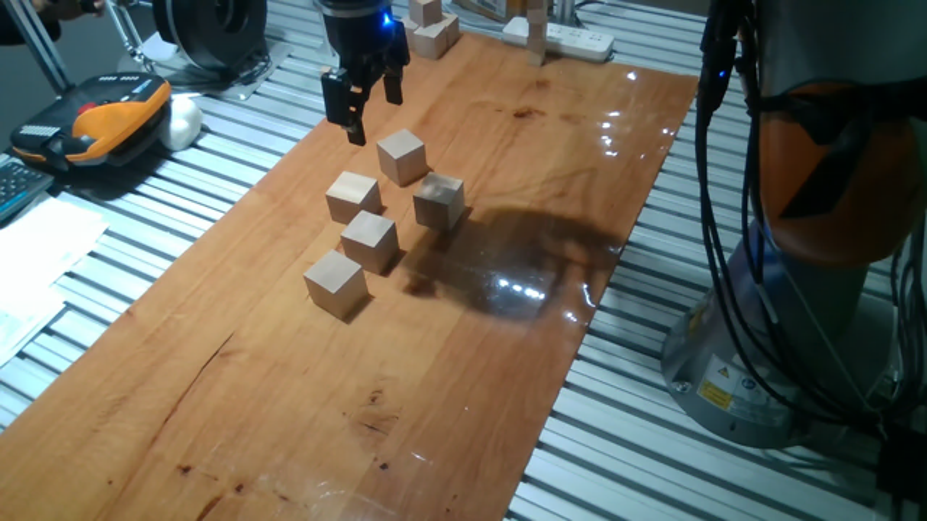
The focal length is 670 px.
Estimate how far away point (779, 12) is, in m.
0.474
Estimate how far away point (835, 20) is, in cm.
44.8
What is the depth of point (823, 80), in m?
0.465
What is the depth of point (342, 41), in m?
0.716
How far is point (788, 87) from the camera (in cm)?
48.3
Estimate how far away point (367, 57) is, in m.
0.750
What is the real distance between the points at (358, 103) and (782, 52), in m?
0.450
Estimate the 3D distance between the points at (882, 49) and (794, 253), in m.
0.158
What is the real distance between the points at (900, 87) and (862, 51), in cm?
3.5
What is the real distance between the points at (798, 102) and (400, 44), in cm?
48.0
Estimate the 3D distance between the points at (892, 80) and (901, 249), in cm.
12.6
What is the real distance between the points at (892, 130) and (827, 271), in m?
0.114
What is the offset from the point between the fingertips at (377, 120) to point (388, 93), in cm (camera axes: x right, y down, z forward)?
1.3, -3.9, 1.8
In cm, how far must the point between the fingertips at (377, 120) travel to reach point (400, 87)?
5.2
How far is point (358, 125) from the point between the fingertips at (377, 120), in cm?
5.8
